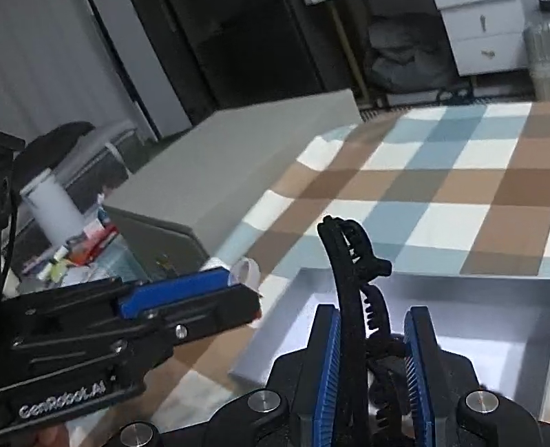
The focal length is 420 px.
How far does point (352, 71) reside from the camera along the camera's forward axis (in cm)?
204.3

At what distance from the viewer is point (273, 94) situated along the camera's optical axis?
228.4 centimetres

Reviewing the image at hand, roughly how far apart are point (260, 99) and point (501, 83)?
1.365 m

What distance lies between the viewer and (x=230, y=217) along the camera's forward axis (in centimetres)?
53.6

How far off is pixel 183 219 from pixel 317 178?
7.21 inches

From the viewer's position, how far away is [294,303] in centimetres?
29.6

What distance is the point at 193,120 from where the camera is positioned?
9.845 feet

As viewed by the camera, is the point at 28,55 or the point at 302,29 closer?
the point at 302,29

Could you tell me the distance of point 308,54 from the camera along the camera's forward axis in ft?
6.339

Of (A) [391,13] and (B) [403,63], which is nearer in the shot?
(B) [403,63]

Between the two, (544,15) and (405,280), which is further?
(544,15)

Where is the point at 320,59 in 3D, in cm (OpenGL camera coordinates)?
(20.0, 80.3, -197.2)

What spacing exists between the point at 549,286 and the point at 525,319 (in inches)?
1.32

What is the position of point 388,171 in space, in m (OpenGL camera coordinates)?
(0.134, 0.062, -0.489)

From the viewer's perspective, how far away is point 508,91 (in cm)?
144.6

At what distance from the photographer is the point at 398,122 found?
1.911 feet

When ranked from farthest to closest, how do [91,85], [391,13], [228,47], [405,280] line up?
[91,85] > [228,47] > [391,13] > [405,280]

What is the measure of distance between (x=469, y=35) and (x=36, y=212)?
1657 mm

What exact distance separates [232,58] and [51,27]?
1.739 m

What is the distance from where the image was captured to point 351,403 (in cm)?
10.4

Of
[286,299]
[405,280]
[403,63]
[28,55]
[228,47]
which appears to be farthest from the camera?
[28,55]

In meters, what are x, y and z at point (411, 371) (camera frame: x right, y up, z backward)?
(0.031, -0.036, -0.094)

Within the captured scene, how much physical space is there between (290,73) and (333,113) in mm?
1556
